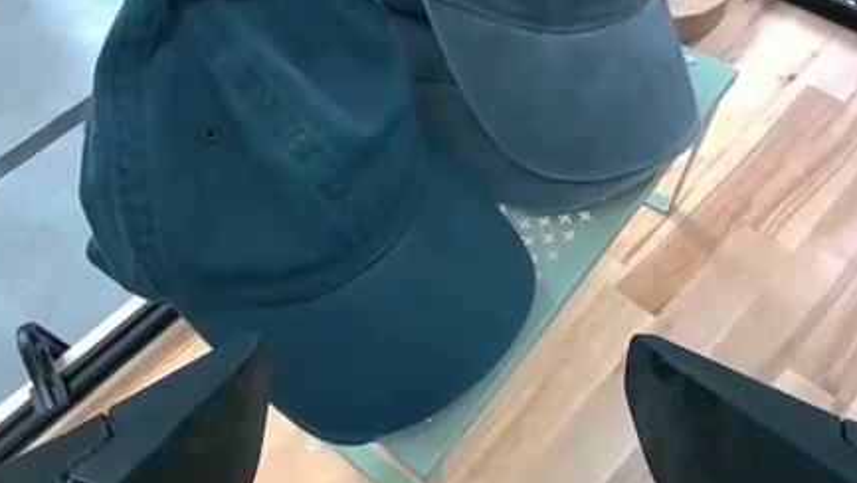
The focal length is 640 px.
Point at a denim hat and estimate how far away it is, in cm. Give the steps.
Pixel: (293, 218)
Edge pixels: (109, 32), (507, 347)
Size in pixels = √((507 − 109)² + (347 − 32)²) = 508 px
True size ≈ 21.8 cm
Depth = focal length × true size / size in pixels = 640 × 21.8 / 508 = 27.5 cm
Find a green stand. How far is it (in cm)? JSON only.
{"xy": [567, 238], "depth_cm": 35.2}
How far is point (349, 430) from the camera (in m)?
0.294
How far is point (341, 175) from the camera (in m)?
0.272
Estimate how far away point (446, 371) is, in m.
0.291
